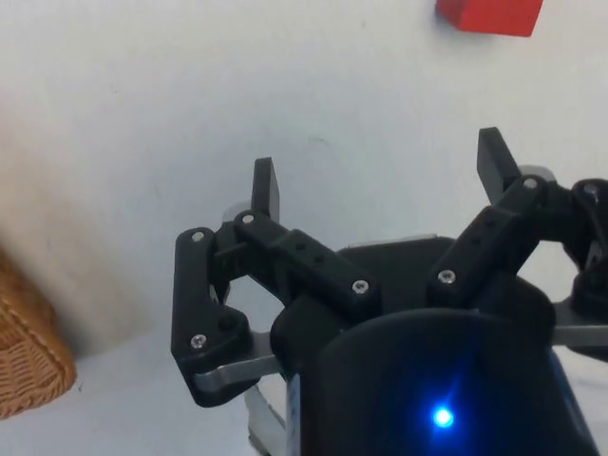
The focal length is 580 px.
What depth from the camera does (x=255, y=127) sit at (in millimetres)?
430

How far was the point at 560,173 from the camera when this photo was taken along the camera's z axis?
1.604 feet

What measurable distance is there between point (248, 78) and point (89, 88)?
108 millimetres

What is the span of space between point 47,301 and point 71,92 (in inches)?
7.56

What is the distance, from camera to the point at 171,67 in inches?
15.62

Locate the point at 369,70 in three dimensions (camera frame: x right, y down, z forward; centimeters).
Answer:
(4.5, -12.0, 41.6)

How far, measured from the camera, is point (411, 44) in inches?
16.09

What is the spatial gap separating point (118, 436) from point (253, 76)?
41.6 cm

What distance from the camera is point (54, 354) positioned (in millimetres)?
446

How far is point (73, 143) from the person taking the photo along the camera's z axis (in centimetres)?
41.9

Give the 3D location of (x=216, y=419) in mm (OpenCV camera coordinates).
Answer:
(-95, 193, 618)

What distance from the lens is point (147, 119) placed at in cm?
41.6

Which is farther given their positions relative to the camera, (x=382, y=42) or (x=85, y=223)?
(x=85, y=223)

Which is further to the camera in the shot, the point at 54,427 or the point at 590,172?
the point at 54,427

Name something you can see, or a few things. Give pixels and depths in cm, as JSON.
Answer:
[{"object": "wicker basket", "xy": [28, 356], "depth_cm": 49.8}, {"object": "white cloth", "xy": [172, 95], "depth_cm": 40.8}, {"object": "red cube", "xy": [491, 15], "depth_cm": 35.5}]

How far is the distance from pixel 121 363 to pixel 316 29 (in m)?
0.355

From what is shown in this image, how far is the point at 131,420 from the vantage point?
602mm

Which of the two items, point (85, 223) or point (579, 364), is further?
point (579, 364)
